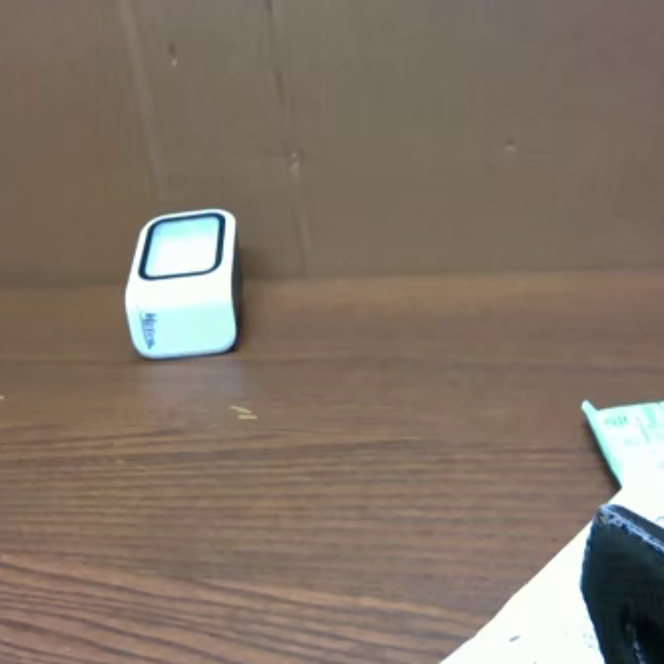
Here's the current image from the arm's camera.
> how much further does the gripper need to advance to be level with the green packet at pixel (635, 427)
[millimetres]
223 millimetres
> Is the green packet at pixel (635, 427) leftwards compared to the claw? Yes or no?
no
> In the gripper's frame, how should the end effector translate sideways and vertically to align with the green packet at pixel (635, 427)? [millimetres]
right by 201 millimetres / down by 139 millimetres
